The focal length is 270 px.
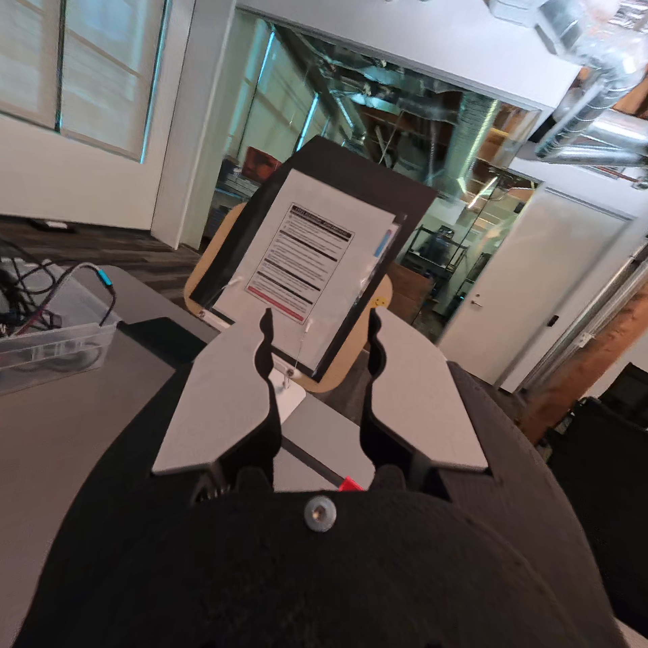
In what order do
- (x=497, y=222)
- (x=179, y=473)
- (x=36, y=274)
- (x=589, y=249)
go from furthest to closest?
(x=497, y=222) > (x=589, y=249) > (x=36, y=274) > (x=179, y=473)

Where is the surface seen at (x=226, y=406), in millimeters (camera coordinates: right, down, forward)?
(-27, 23, 76)

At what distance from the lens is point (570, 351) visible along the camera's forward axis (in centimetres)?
374.1

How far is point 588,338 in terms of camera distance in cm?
225.3

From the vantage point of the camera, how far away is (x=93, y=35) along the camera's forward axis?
213.5 centimetres

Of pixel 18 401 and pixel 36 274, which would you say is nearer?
pixel 18 401

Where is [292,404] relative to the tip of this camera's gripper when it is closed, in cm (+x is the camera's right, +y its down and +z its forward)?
(-6.7, 18.0, 43.9)

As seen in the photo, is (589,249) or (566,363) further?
(589,249)

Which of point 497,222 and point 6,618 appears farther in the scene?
point 497,222

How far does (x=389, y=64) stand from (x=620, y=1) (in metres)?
1.78

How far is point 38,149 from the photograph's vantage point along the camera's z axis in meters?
2.13

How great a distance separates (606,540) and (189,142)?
12.648ft

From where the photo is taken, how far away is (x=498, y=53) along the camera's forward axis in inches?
78.93

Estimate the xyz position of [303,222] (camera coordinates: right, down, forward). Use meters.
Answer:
(-0.035, -0.175, 0.471)

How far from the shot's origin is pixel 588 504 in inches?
25.01

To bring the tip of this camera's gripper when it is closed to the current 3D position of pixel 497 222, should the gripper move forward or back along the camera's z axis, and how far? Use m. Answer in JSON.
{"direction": "forward", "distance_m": 4.228}

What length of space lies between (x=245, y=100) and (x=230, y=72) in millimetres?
820

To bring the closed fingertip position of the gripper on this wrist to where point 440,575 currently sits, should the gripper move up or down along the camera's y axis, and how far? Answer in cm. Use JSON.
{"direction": "down", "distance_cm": 4.6}

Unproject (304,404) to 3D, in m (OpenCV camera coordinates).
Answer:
(-0.043, 0.181, 0.608)

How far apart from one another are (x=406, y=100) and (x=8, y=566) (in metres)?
4.80

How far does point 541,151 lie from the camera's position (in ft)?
8.49

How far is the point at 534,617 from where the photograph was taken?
0.04m

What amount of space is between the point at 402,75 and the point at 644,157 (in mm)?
2393

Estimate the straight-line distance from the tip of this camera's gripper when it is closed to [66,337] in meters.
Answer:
0.42

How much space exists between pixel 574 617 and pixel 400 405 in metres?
0.04

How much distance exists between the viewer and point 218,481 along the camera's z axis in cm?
6.4

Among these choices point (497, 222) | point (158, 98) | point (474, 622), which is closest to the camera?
point (474, 622)
